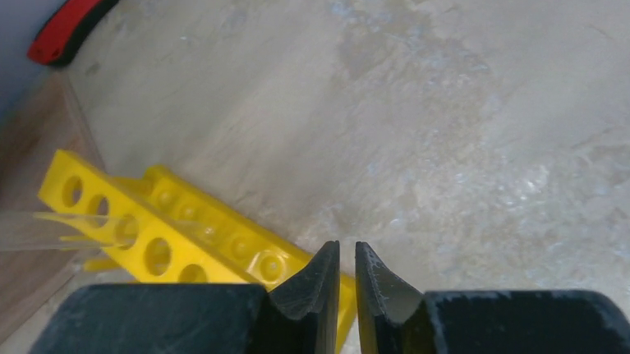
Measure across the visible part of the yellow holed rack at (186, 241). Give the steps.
True size: about 17.4 cm
Opposite edges: (51, 208), (295, 246)
Size in pixels = sqrt((295 - 51)^2 + (246 - 208)^2) = 247 px
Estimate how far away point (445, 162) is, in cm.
24.7
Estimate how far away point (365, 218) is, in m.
0.26
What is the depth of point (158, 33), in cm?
37.6
